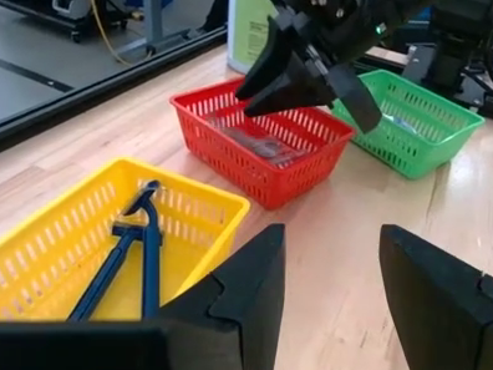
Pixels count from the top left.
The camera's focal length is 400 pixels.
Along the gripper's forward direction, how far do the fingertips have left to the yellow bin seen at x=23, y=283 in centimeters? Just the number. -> 10.8
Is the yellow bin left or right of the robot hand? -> left
